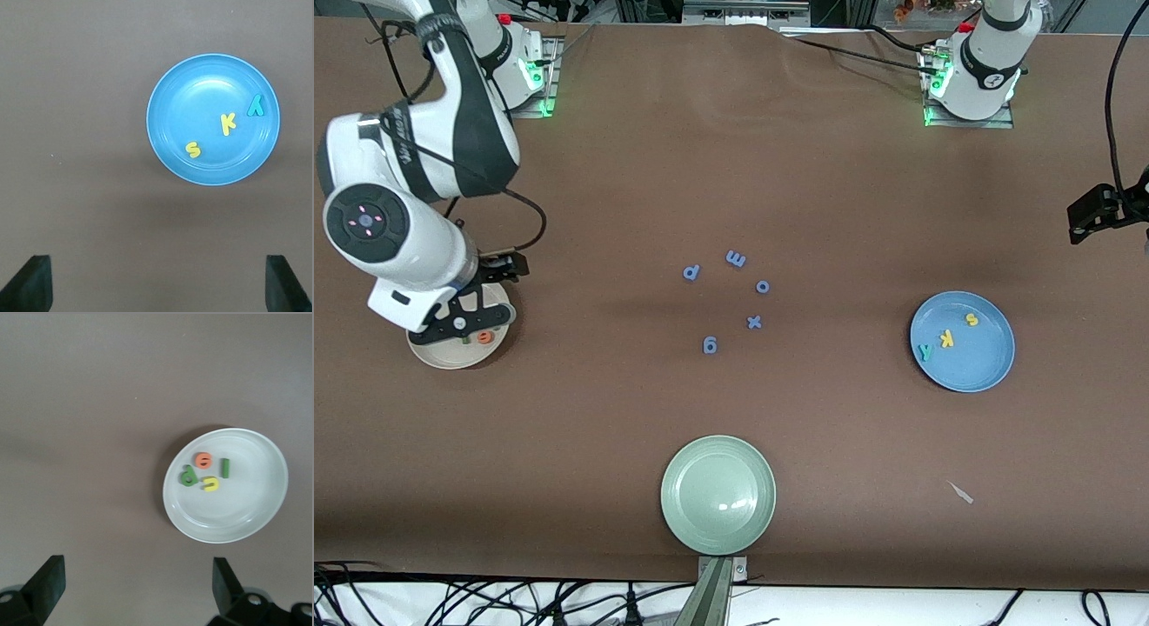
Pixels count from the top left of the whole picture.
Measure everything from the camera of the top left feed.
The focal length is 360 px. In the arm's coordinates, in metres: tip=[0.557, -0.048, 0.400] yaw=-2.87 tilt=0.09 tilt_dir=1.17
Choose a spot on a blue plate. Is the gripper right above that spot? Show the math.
Blue plate: at (198, 89)
Where the gripper would land: (190, 126)
Gap right in the image: about 0.014 m
Gap up in the image: about 0.055 m
Image right, in the arm's axes = (cos(yaw), sin(yaw)) = (cos(-2.87), sin(-2.87)) = (-0.963, -0.268)
Image up, in the arm's axes = (-sin(yaw), cos(yaw)) = (0.268, -0.963)
Move = gap right * image right + gap up * image up = 0.014 * (-0.963, -0.268) + 0.055 * (0.268, -0.963) = (0.001, -0.057) m
New position = tip + move = (0.557, -0.048) + (0.001, -0.057) = (0.558, -0.105) m
Length of the move = sqrt(0.001^2 + (-0.057)^2) = 0.057 m
Lined up (within 0.02 m)? 0.057 >= 0.02, so no
